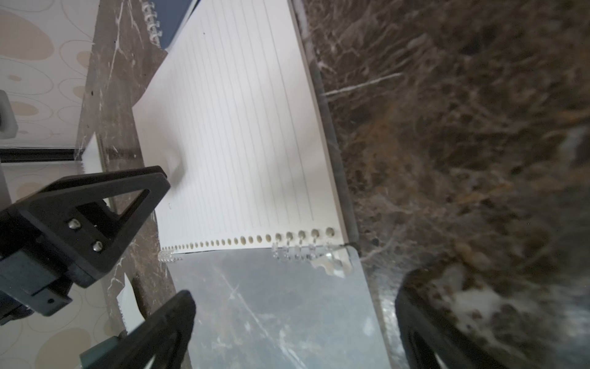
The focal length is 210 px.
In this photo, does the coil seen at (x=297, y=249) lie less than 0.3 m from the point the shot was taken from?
yes

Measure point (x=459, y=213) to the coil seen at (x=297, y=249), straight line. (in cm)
8.5 cm

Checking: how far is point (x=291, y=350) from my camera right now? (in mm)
147 mm

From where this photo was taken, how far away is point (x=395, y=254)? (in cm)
9.6 cm

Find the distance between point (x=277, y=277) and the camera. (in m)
0.147 m

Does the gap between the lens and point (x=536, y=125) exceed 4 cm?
yes

